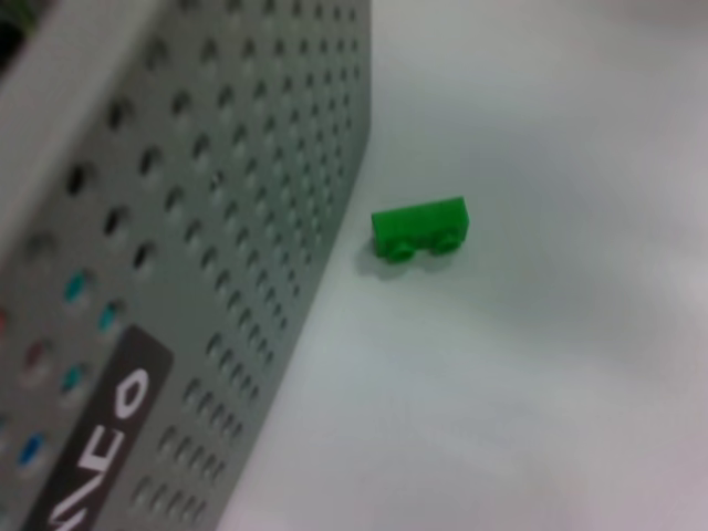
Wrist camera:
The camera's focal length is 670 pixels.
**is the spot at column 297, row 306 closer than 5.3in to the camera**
No

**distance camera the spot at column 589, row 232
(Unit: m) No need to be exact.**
Roughly 0.23m

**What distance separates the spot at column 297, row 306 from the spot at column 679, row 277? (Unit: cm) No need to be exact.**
Roughly 13cm

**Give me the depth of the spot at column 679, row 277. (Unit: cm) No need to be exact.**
Roughly 22cm

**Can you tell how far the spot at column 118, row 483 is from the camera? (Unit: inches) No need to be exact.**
Roughly 5in

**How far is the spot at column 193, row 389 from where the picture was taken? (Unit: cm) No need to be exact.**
Roughly 14cm

